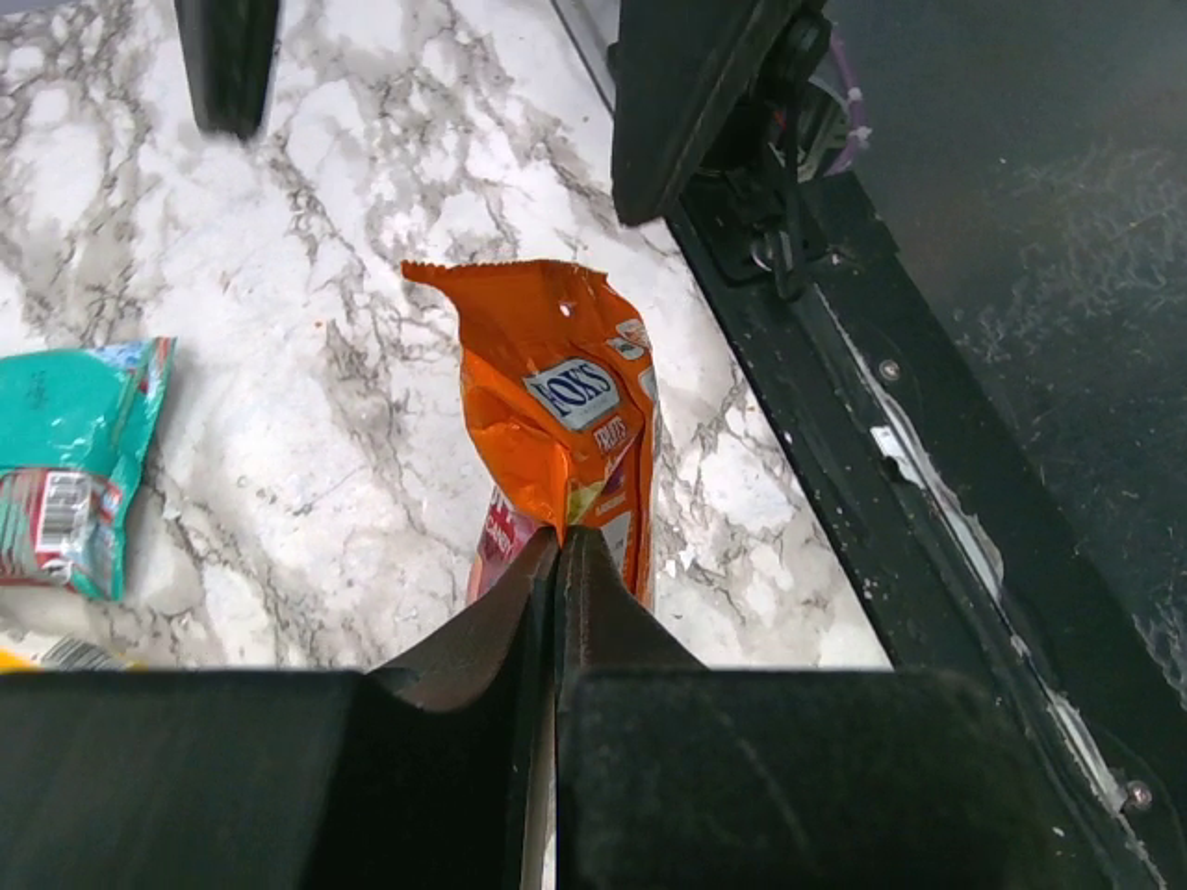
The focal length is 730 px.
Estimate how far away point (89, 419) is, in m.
0.341
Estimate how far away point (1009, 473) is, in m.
0.399
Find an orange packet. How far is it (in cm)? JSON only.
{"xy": [559, 371], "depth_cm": 15.0}
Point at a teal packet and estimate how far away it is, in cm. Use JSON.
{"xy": [80, 408], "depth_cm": 34.2}
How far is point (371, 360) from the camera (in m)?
0.401
